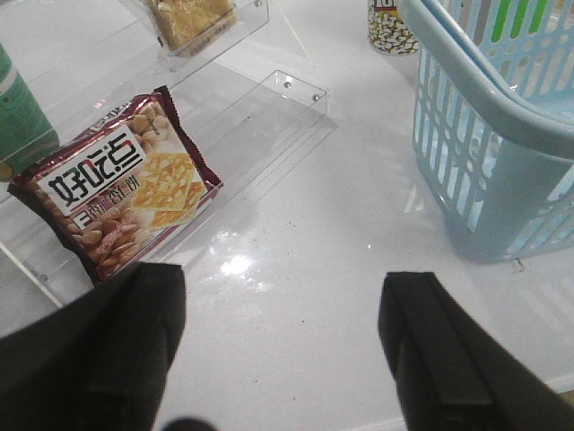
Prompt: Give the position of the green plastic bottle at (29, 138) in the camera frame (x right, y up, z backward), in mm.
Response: (-200, 44, -344)

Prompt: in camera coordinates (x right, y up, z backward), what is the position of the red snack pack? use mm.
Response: (-131, 13, -371)

